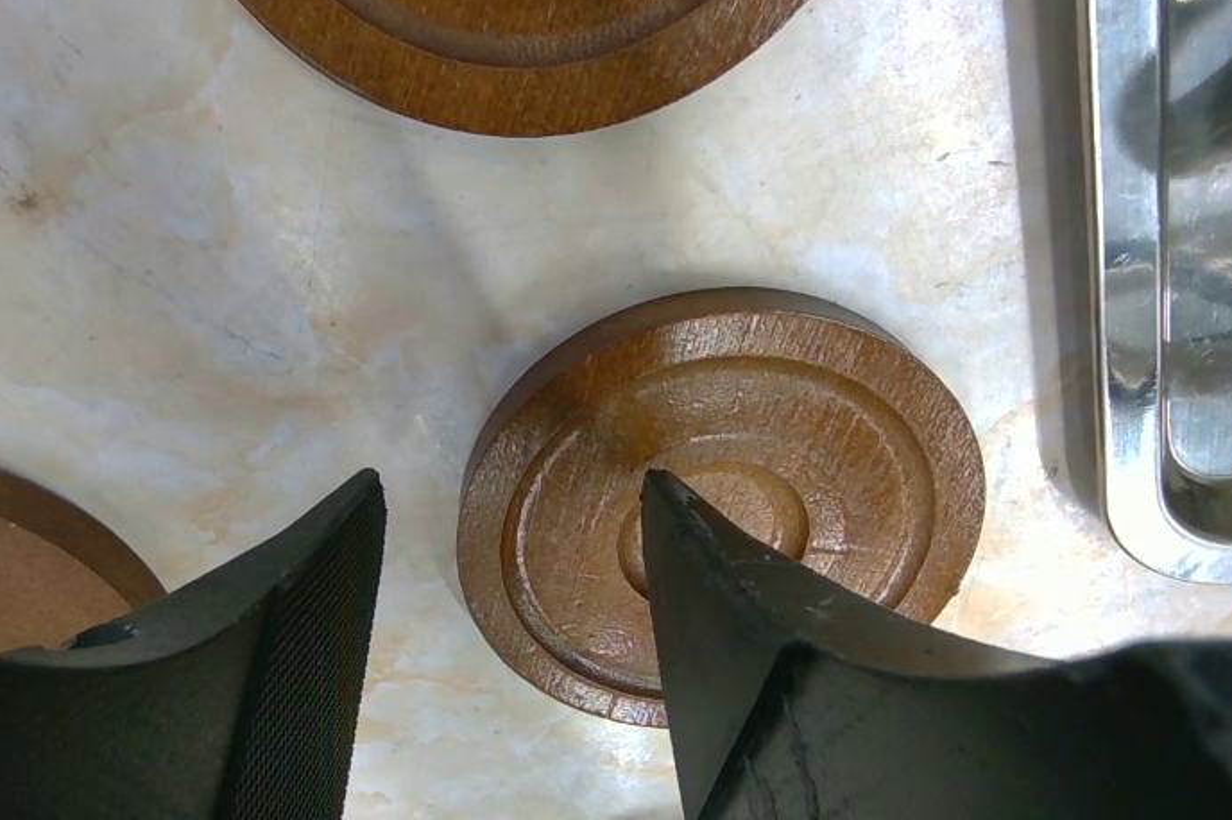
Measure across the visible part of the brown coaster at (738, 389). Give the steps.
Actual size ≈ 10.4 cm
Edges: (464, 589), (951, 396)
Apparent size = √((951 − 464)² + (589 − 396)²) = 524 px
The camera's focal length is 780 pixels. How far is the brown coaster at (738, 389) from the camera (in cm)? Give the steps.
Distance = focal length × actual size ÷ apparent size = 780 × 10.4 ÷ 524 = 15.5 cm
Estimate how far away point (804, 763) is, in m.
0.070
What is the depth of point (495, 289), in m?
0.146
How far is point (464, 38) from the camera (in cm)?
11.9
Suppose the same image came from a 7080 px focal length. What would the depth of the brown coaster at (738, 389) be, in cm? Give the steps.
Distance = focal length × actual size ÷ apparent size = 7080 × 10.4 ÷ 524 = 140.5 cm
